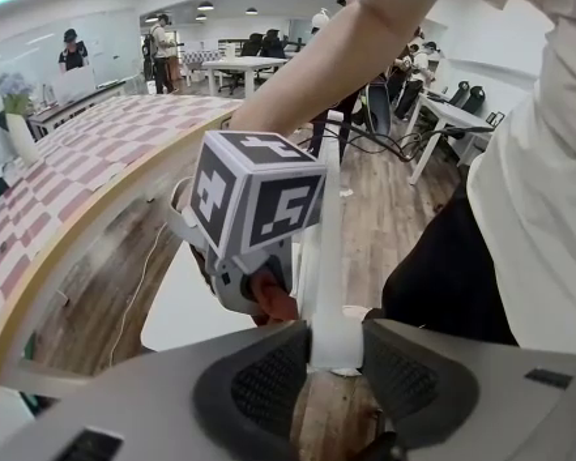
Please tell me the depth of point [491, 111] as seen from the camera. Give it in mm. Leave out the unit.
1382

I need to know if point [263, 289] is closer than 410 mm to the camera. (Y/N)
Y.

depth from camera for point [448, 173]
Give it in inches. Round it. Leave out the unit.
71

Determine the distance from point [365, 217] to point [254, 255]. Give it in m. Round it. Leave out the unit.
1.29

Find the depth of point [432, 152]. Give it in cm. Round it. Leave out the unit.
217

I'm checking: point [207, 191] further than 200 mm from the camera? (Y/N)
N.

